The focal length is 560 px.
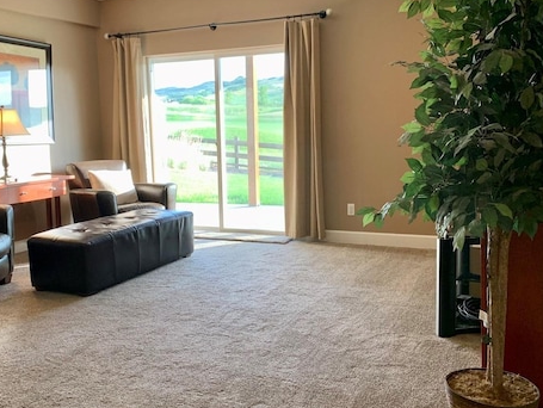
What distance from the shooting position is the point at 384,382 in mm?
2664

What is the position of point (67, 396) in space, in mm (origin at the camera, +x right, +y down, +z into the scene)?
(-935, 881, 2529)

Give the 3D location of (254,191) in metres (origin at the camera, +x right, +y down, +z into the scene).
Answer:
(-0.19, -0.15, 6.39)

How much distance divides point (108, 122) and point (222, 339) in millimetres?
4552

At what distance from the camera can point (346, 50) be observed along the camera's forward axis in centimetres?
571

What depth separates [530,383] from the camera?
2.06m

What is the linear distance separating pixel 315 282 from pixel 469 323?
1.36m

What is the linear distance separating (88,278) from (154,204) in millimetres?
1649

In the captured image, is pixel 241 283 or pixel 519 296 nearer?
pixel 519 296

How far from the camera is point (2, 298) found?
4034 mm

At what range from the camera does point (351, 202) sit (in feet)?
19.3

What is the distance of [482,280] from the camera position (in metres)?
2.52

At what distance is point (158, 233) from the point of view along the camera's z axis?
4733mm

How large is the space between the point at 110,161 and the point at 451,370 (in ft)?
14.7

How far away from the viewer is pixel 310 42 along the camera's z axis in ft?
18.8

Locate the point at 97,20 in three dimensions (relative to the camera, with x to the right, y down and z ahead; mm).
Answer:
(-2138, -2248, 6714)

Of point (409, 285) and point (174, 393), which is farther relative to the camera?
point (409, 285)

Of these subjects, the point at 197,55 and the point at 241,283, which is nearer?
the point at 241,283

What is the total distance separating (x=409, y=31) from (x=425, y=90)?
3.88m

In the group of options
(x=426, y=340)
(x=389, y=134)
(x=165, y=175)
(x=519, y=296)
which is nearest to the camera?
(x=519, y=296)

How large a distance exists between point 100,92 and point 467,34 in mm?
5875

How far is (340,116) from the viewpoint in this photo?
5.81 m

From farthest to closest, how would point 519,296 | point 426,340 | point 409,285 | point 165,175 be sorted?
point 165,175 > point 409,285 > point 426,340 > point 519,296
